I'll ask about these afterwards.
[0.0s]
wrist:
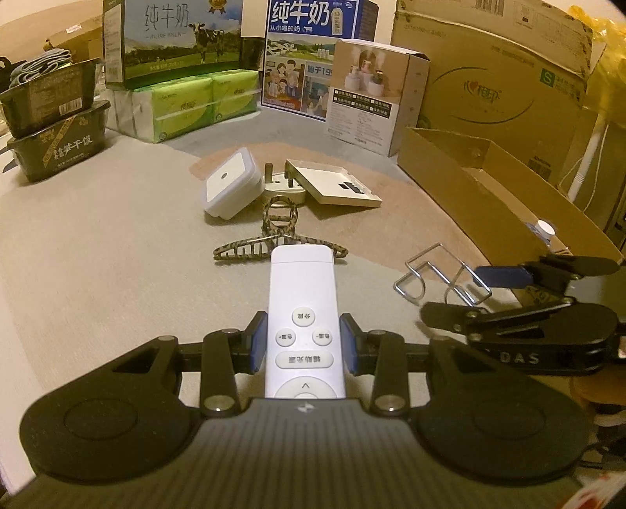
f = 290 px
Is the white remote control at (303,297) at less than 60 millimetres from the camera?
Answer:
No
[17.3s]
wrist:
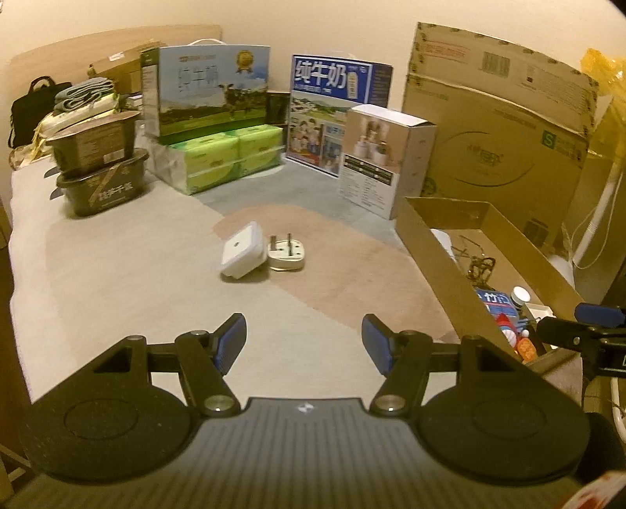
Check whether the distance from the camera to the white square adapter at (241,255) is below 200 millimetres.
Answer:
No
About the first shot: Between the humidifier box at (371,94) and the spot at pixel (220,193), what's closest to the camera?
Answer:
The spot at pixel (220,193)
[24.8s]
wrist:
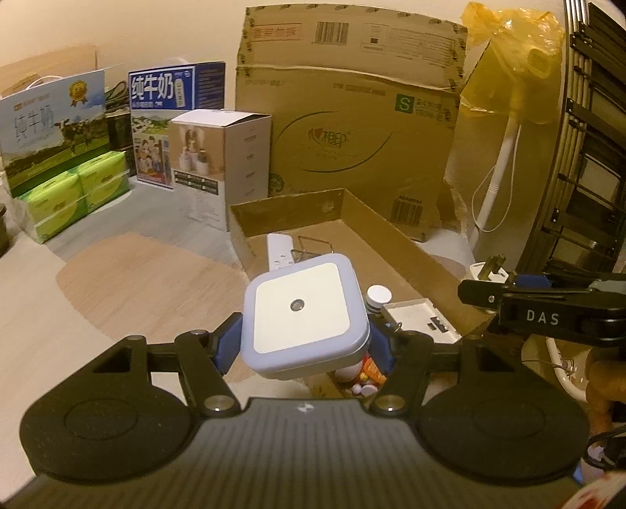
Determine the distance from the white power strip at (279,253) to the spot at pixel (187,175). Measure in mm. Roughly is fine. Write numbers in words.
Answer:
Two hundred fourteen millimetres
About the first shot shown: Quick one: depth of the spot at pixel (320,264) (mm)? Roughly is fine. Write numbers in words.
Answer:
One hundred seventy millimetres
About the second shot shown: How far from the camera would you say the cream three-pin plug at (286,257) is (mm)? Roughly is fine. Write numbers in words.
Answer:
Three hundred seventy-nine millimetres
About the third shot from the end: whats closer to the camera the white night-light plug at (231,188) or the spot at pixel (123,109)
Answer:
The white night-light plug at (231,188)
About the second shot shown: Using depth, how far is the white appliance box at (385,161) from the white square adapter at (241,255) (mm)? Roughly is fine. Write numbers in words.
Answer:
Three hundred millimetres
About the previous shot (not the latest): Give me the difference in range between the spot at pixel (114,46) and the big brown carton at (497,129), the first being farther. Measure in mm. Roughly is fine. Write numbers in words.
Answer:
Five hundred sixty-three millimetres
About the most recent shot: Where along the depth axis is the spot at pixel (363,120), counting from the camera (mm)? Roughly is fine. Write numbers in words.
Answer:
Four hundred thirty-two millimetres
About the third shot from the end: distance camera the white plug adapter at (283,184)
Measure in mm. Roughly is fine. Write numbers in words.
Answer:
Three hundred seven millimetres
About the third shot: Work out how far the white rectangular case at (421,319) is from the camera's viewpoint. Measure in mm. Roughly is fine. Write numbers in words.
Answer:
Three hundred forty-one millimetres
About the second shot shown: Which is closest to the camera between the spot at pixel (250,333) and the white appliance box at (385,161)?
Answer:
The spot at pixel (250,333)
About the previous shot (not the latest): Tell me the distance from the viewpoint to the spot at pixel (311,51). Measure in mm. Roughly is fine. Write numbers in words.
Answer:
One thousand two hundred twenty millimetres
